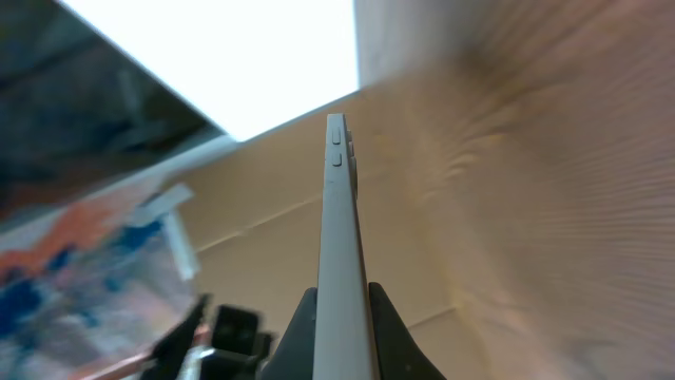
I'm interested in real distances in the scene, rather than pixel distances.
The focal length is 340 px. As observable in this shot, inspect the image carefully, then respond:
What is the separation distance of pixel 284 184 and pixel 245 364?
2.109ft

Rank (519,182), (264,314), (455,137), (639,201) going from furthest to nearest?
(264,314) > (455,137) > (519,182) > (639,201)

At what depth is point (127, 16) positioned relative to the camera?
1.593ft

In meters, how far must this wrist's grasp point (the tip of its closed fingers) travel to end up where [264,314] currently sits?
0.810

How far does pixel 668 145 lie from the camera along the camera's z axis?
15.5 cm

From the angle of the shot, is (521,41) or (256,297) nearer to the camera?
(521,41)

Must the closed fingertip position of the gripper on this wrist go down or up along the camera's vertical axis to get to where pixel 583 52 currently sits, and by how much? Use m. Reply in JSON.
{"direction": "up", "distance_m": 0.106}

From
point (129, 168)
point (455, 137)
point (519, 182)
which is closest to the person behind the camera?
point (519, 182)

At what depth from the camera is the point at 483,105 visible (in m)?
0.300

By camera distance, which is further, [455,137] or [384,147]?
[384,147]

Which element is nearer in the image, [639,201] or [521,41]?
[639,201]

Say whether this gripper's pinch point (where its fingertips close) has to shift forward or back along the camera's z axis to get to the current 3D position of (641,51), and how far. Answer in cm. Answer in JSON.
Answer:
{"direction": "forward", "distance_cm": 5.3}

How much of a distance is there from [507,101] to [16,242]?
118.0 centimetres

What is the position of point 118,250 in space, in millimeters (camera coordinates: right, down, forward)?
(-556, 161, 876)

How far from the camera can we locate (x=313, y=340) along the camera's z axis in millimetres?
70

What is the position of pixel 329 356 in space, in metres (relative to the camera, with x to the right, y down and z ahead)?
(-0.001, 0.032, 0.066)

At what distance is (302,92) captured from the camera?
0.818 meters

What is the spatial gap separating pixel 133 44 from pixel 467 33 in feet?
1.652

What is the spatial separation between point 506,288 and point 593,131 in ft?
1.027

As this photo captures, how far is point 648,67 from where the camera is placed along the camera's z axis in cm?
14.8

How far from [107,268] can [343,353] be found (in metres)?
1.011

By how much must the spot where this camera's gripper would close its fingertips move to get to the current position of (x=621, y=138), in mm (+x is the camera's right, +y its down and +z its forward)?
(150, -60, 81)

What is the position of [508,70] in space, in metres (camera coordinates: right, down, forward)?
(0.125, -0.085, 0.244)

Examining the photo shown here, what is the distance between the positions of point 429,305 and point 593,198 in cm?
66.6

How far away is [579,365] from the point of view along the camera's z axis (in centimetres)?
33.8

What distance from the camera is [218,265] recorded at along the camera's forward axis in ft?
2.824

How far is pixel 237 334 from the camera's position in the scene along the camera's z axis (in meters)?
0.279
